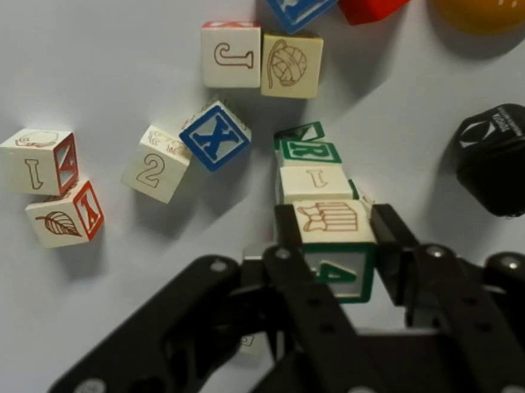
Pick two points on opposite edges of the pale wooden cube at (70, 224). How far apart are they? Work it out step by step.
Physical size ≈ 3.2 cm
Endpoints: (57, 196), (80, 243)
Size in the image = √((80 − 57)² + (243 − 196)²) = 52 px
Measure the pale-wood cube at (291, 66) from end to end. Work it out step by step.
Physical size ≈ 3.0 cm
Endpoints: (289, 97), (293, 36)
Size in the image = √((293 − 289)² + (97 − 36)²) = 61 px
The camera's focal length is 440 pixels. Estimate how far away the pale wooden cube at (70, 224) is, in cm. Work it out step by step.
Distance = focal length × physical size / size in the image = 440 × 3.2 / 52 = 27.1 cm
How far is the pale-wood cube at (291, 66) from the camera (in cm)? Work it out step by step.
Distance = focal length × physical size / size in the image = 440 × 3.0 / 61 = 21.6 cm
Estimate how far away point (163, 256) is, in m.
0.312
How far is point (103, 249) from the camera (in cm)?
30.9
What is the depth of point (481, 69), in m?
0.255
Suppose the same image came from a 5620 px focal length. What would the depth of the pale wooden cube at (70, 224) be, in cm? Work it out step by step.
Distance = focal length × physical size / size in the image = 5620 × 3.2 / 52 = 345.8 cm
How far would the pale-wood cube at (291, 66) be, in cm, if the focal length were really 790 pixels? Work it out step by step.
Distance = focal length × physical size / size in the image = 790 × 3.0 / 61 = 38.9 cm
